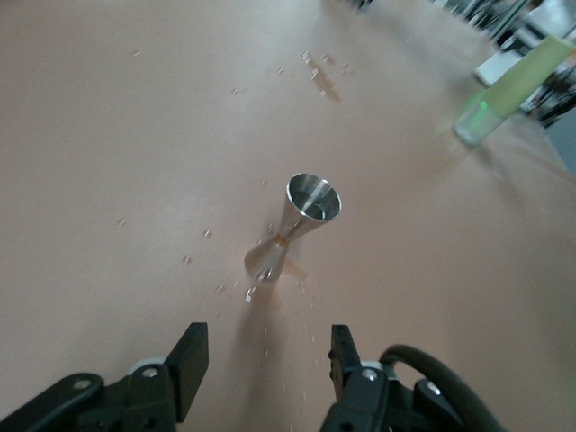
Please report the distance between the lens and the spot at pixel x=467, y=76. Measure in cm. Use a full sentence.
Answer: Looking through the camera, the spot at pixel x=467, y=76 is about 109.4 centimeters away.
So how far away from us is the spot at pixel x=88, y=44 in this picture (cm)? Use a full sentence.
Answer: The range from the camera to the spot at pixel x=88, y=44 is 44.6 centimeters.
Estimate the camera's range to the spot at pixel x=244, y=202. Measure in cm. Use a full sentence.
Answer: In camera coordinates, the spot at pixel x=244, y=202 has a depth of 40.5 centimeters.
